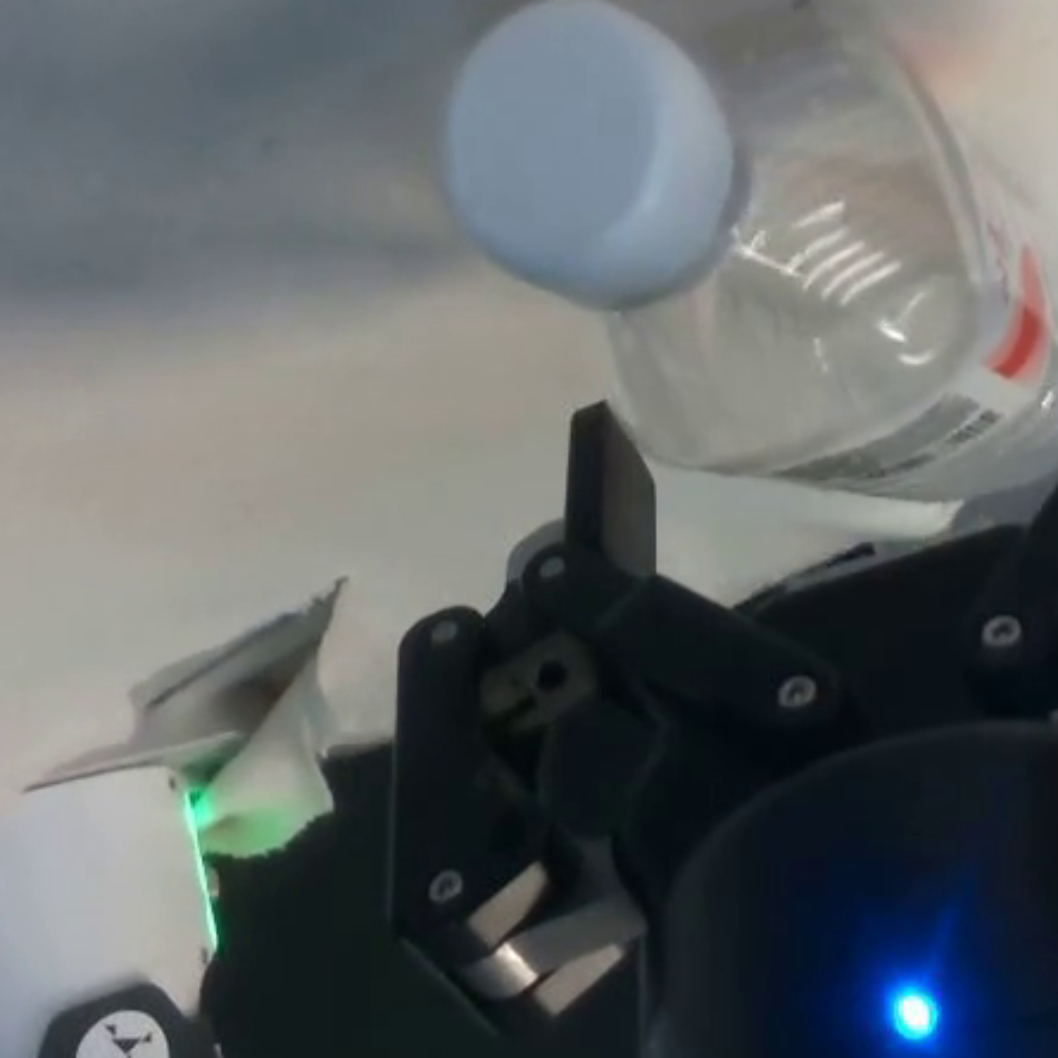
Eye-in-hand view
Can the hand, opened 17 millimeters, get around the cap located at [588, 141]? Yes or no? No
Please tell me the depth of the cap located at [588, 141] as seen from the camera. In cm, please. Roughly 16.0 centimeters from the viewpoint.
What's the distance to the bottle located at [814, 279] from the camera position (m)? It's roughly 0.194 meters from the lens.
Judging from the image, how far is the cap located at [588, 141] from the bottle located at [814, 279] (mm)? Around 45 millimeters, point to point.
